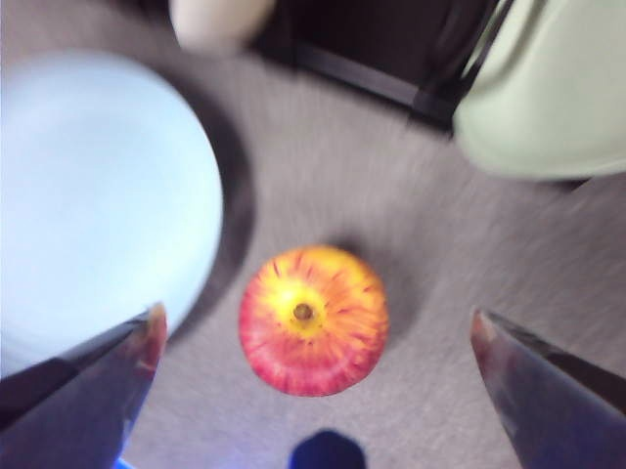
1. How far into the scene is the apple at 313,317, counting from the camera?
0.190 m
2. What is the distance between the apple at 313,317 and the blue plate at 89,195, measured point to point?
0.178 m
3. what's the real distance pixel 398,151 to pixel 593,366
0.206 m
